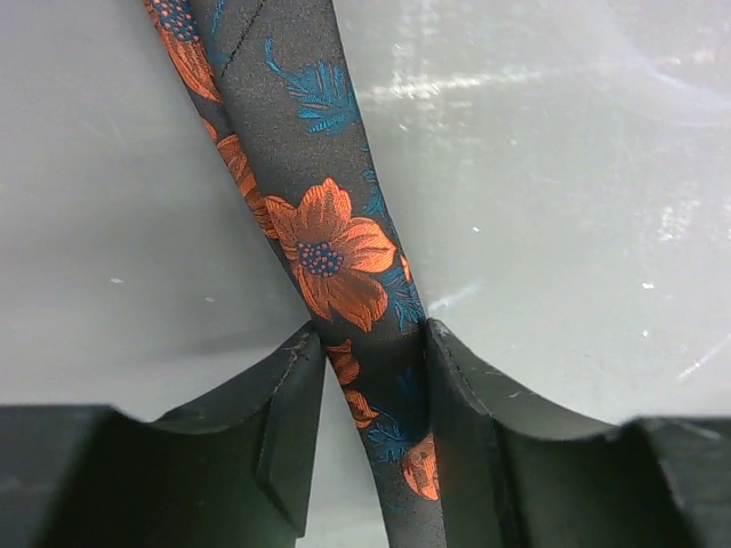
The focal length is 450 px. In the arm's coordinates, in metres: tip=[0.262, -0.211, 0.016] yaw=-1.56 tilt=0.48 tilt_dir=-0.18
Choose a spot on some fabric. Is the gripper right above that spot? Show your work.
Fabric: pixel (259, 63)
Spot straight below the gripper: (374, 332)
Error right in the image ~ -0.028 m
Error up in the image ~ 0.081 m
Image right, in the arm's axes = (cos(yaw), sin(yaw)) = (cos(-1.56), sin(-1.56)) = (0.011, -1.000)
Image up, in the arm's axes = (-sin(yaw), cos(yaw)) = (1.000, 0.011)
Move = error right * image right + error up * image up = -0.028 * (0.011, -1.000) + 0.081 * (1.000, 0.011) = (0.081, 0.029) m
New position = tip + move = (0.262, -0.211) + (0.081, 0.029) = (0.343, -0.182) m
Length of the move = sqrt(0.081**2 + 0.029**2) = 0.086 m
Lined up (within 0.02 m)? 0.086 >= 0.02, so no
